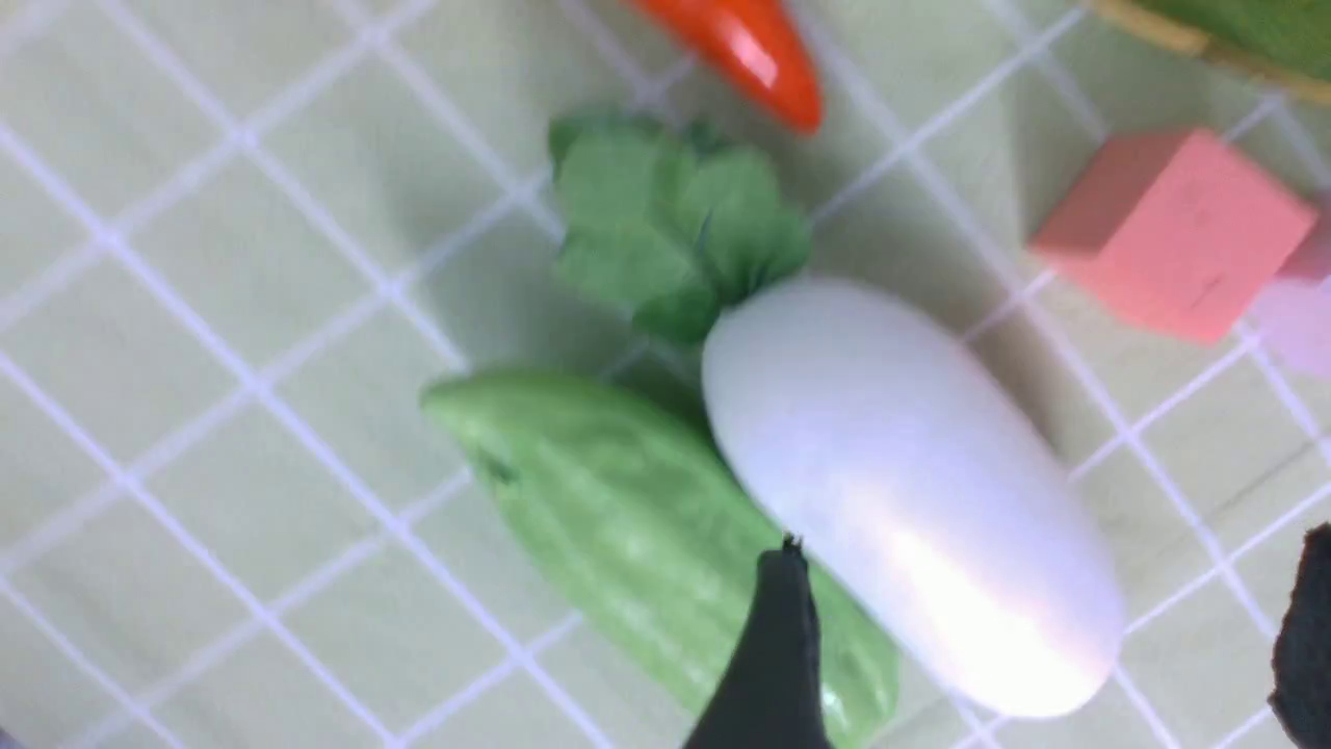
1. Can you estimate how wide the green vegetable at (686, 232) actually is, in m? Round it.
0.06m.
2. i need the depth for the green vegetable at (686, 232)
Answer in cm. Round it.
22cm.
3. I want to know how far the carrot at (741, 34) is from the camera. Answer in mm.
206mm.
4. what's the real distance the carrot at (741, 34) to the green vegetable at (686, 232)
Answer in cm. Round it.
4cm.
